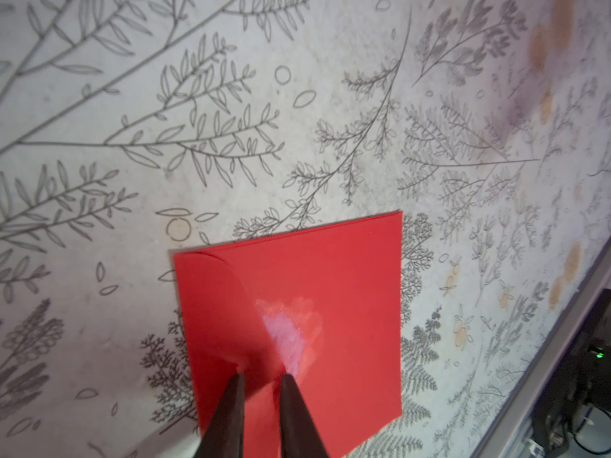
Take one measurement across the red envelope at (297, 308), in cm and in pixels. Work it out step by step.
Actual size ≈ 8.5 cm
Edges: (286, 232), (316, 426)
Size in pixels = √((316 - 286)² + (426 - 232)²) = 196 px
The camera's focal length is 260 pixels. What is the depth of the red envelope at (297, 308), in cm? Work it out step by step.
Depth = focal length × actual size / size in pixels = 260 × 8.5 / 196 = 11.3 cm
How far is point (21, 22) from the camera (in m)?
0.059
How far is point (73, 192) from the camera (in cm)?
6.8
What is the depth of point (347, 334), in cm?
11.9
